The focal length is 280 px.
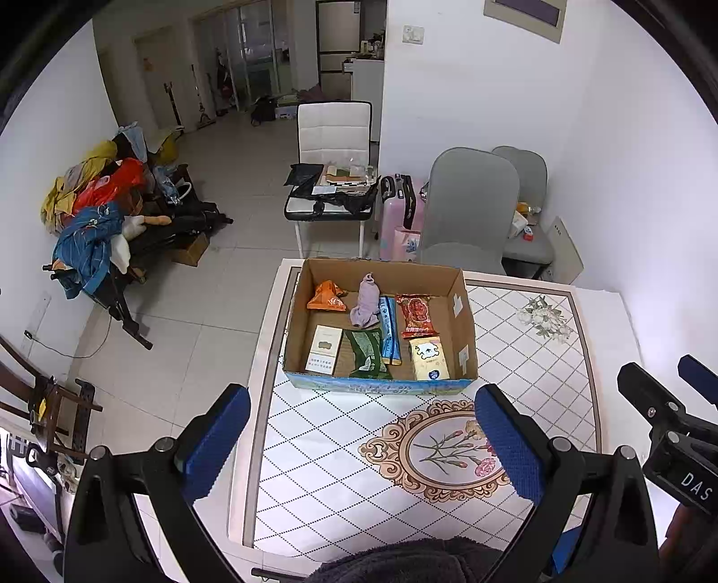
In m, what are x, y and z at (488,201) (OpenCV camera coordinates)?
(0.501, -0.410, 0.948)

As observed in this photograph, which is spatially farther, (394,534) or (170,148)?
(170,148)

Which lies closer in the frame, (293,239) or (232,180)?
(293,239)

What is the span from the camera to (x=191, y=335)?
4.369ft

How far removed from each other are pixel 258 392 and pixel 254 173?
2.315m

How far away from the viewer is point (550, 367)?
1.775 feet

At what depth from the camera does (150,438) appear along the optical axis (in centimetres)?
99.5

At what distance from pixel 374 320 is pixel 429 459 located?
11.99 inches

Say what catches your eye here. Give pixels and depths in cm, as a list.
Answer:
- orange packet (327, 296): 56.8 cm
- blue packet (387, 326): 56.8 cm
- red packet (415, 315): 57.1 cm
- tiled table (529, 372): 53.7 cm
- white chair (334, 133): 125.6 cm
- yellow tissue pack (429, 358): 49.8 cm

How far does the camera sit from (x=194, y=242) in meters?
1.554

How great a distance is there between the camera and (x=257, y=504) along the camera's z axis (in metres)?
0.390

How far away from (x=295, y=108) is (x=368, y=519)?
393.6 cm

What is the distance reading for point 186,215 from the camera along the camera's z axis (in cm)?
152.0

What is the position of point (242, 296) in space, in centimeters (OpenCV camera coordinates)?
(-68.4, -4.9, 147.3)

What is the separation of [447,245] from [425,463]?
0.907m

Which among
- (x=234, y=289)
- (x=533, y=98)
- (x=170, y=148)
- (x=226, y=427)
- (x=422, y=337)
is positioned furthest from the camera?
(x=170, y=148)

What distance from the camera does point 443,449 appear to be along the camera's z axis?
45.9 centimetres

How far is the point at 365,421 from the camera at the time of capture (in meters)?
0.490
